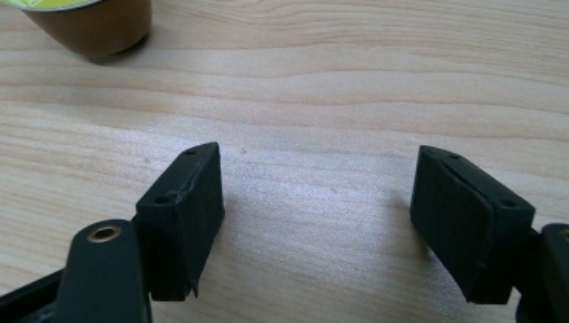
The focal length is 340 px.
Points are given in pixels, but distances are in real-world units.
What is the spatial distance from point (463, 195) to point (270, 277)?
0.186ft

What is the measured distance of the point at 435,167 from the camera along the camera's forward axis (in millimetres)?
80

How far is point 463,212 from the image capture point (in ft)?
0.232

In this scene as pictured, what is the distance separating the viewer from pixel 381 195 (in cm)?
11.0

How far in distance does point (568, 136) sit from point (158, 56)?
162 mm

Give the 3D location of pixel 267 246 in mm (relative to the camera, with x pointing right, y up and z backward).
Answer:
(-5, -26, -102)

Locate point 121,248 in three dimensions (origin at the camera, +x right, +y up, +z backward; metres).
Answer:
(-0.029, -0.015, -0.060)

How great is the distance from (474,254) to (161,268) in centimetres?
6.4

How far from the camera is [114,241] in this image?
6.1 centimetres

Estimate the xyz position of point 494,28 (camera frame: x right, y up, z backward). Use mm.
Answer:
(94, 60, -147)

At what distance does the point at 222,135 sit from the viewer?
0.397 feet

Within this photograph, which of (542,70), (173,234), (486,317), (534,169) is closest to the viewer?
(173,234)

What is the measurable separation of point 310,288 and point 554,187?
89 mm

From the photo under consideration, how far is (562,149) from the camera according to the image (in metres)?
0.117

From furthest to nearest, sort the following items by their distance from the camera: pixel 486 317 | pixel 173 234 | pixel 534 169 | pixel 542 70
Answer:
pixel 542 70 > pixel 534 169 > pixel 486 317 > pixel 173 234

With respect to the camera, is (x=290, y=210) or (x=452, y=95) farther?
(x=452, y=95)

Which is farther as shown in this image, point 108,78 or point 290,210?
point 108,78

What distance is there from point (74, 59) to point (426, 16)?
15.4cm

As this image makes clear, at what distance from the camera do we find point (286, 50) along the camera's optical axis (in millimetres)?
141

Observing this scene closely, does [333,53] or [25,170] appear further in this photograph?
[333,53]

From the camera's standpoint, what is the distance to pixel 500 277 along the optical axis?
0.216 ft

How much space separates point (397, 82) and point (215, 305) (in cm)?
10.3

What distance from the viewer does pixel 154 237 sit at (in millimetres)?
66
